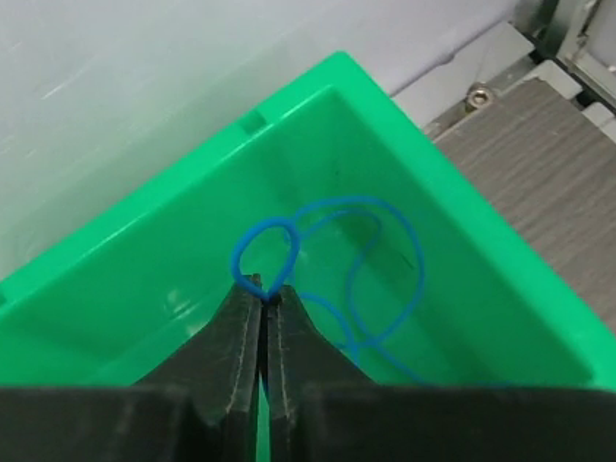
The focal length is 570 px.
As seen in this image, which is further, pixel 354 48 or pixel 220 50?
pixel 354 48

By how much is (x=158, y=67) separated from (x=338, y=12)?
0.071m

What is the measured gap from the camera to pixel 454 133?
245 mm

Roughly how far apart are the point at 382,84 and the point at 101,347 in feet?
0.541

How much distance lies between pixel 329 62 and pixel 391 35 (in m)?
0.080

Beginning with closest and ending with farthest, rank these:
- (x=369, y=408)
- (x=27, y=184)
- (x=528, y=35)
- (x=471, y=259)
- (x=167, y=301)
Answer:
1. (x=369, y=408)
2. (x=471, y=259)
3. (x=27, y=184)
4. (x=167, y=301)
5. (x=528, y=35)

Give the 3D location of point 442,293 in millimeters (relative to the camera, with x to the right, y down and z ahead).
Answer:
(43, 20, 187)

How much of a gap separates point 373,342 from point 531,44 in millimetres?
167

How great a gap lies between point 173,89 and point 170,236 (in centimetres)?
4.7

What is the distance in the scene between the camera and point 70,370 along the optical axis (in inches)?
8.03

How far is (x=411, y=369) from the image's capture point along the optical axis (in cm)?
21.4

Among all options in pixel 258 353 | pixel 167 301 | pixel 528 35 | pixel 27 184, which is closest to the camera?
pixel 258 353

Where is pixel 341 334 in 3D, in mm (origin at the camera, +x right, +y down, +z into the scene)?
(13, 39, 221)

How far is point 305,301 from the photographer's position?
0.227 metres

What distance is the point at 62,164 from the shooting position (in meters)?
0.176

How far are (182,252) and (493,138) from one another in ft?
0.454

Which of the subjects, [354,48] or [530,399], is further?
[354,48]

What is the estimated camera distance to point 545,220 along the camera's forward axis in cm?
22.8

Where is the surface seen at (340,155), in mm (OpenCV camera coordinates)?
(11, -25, 192)

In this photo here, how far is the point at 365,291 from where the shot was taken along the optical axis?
0.226 m

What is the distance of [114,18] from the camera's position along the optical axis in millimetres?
147

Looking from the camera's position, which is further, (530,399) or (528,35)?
(528,35)

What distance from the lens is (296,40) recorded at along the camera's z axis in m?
0.201
